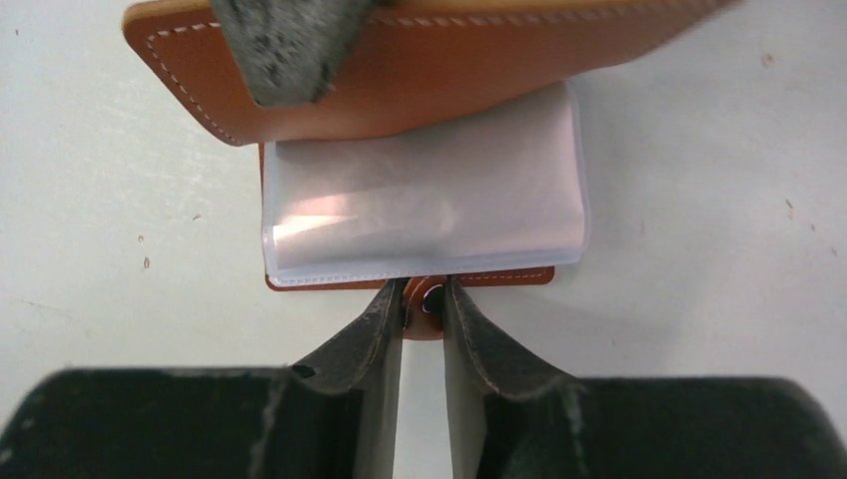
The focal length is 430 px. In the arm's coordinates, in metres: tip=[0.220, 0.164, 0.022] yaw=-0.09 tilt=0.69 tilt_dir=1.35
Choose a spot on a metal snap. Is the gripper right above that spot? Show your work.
Metal snap: at (432, 296)
Where the gripper would land: (422, 288)
Gap right in the image: about 0.002 m
Gap up in the image: about 0.000 m
Image right, in the arm's axes = (cos(yaw), sin(yaw)) = (cos(-0.09), sin(-0.09)) = (0.996, -0.090)
Image up, in the arm's axes = (-sin(yaw), cos(yaw)) = (0.090, 0.996)
Move = gap right * image right + gap up * image up = 0.002 * (0.996, -0.090) + 0.000 * (0.090, 0.996) = (0.002, 0.000) m
Goal = tip + move = (0.220, 0.164) + (0.002, 0.000) = (0.222, 0.164) m
Distance to move = sqrt(0.002^2 + 0.000^2) = 0.002 m
Lined up (within 0.02 m)? 0.002 < 0.02, so yes
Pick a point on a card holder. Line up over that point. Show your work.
Card holder: at (449, 85)
Where the gripper would land: (422, 288)
Gap right in the image: about 0.001 m
Gap up in the image: about 0.060 m
Image right, in the arm's axes = (cos(yaw), sin(yaw)) = (cos(-0.09), sin(-0.09)) = (0.996, -0.090)
Image up, in the arm's axes = (-sin(yaw), cos(yaw)) = (0.090, 0.996)
Move = gap right * image right + gap up * image up = 0.001 * (0.996, -0.090) + 0.060 * (0.090, 0.996) = (0.006, 0.060) m
Goal = tip + move = (0.220, 0.164) + (0.006, 0.060) = (0.226, 0.224) m
Distance to move = sqrt(0.006^2 + 0.060^2) = 0.060 m
Already lined up (within 0.02 m)? 0.060 >= 0.02, so no
